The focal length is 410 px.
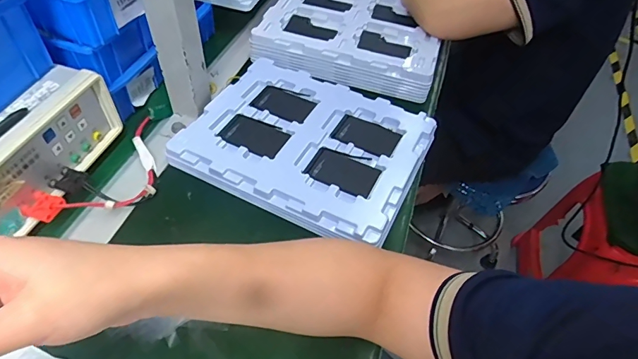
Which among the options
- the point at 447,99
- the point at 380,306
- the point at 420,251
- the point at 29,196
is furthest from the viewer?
the point at 420,251

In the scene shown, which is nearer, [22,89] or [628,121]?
[22,89]

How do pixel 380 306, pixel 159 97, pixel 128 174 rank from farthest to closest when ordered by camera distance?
pixel 159 97 → pixel 128 174 → pixel 380 306

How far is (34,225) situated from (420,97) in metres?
0.502

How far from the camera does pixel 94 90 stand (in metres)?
0.470

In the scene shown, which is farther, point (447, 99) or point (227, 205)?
point (447, 99)

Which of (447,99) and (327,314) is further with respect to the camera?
(447,99)

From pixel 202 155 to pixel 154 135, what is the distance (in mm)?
98

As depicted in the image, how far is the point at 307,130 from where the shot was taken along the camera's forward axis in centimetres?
52.4

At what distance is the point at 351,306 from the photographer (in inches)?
12.99

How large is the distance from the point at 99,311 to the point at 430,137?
42.9 centimetres

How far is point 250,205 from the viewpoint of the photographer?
18.92 inches

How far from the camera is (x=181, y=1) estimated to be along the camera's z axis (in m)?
0.441

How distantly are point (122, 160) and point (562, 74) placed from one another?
67.1 centimetres

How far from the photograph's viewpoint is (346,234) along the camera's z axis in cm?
43.7

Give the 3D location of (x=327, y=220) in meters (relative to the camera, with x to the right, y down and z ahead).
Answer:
(0.010, 0.045, 0.446)

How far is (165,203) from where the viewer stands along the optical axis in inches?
18.73

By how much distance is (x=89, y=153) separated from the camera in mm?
486

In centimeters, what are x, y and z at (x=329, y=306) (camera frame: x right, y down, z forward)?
(0.9, 10.1, 32.9)

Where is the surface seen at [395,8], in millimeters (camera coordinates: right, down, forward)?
(128, -287, 689)

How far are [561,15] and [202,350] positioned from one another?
629 mm

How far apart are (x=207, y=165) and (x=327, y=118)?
0.163 m

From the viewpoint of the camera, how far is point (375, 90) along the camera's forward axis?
61.4 centimetres
